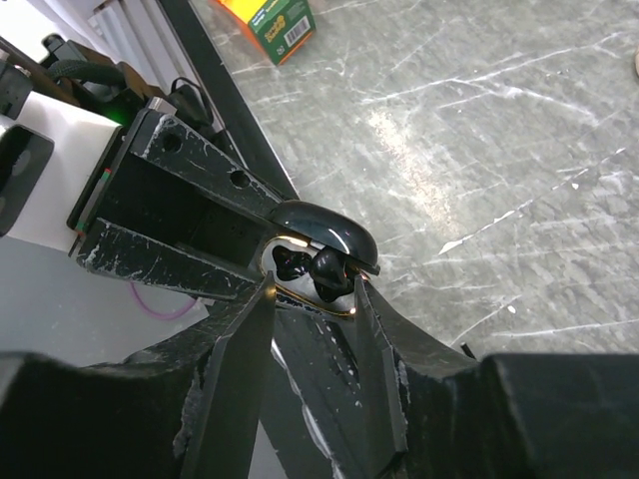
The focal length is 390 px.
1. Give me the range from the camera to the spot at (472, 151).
It's about 42.6 cm away.
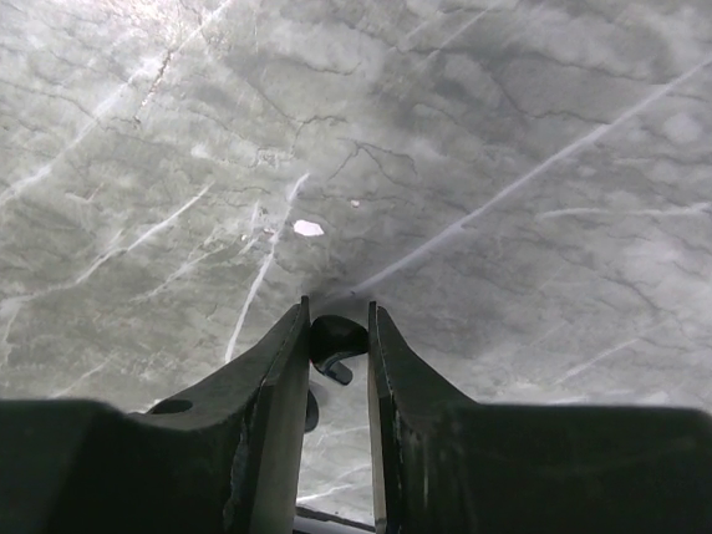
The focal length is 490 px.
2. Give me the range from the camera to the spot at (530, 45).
It's about 10.8 cm away.
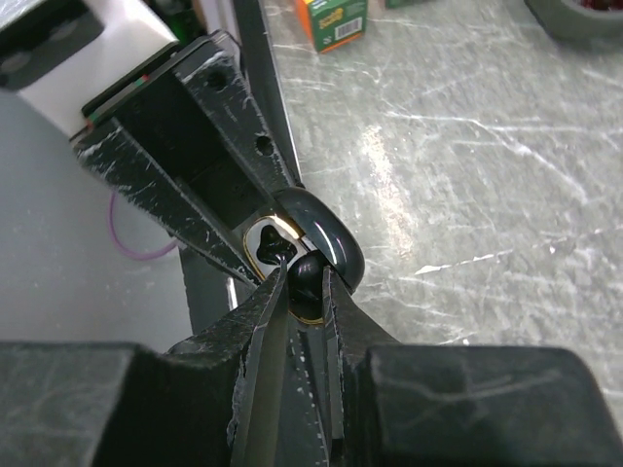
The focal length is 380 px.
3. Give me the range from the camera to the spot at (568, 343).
It's about 40.2 cm away.
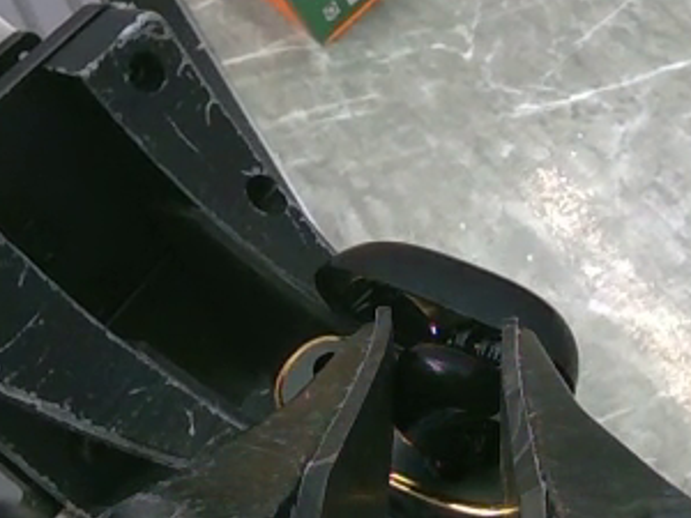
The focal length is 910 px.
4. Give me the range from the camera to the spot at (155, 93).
It's about 17.5 cm away.
